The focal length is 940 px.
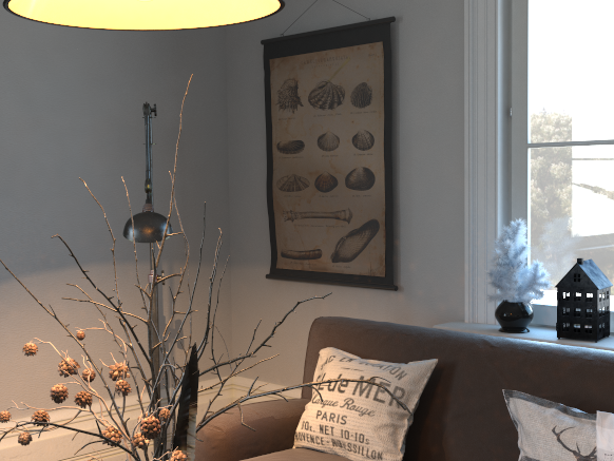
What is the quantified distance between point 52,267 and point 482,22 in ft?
6.70

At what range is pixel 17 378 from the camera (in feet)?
12.8

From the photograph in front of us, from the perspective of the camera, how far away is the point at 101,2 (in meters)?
1.87

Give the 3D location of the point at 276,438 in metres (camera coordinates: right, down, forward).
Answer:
(-0.10, 0.72, 3.23)

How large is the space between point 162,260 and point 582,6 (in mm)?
2161

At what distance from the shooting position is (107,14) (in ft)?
6.18

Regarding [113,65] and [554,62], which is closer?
[554,62]

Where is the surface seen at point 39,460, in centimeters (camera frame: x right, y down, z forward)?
(-115, 99, 393)

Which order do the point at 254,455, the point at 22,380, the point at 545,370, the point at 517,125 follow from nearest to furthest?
1. the point at 545,370
2. the point at 254,455
3. the point at 517,125
4. the point at 22,380

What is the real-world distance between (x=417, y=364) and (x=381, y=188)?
44.1 inches

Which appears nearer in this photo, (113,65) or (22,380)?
(22,380)

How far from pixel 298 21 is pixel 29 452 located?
2.26 m

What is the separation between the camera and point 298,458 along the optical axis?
3.05m

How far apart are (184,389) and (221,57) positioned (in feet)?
10.6

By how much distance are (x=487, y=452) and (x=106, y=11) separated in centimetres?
182

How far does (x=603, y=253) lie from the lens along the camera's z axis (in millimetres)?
3405

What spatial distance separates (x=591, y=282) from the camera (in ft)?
10.6

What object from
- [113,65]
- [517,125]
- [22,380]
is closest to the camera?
[517,125]

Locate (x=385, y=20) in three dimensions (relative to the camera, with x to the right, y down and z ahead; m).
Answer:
(0.32, -0.87, 3.91)

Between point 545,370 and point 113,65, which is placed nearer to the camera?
point 545,370

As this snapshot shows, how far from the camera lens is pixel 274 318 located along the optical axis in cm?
454

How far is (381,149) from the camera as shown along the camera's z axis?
397 centimetres

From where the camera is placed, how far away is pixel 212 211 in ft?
15.2
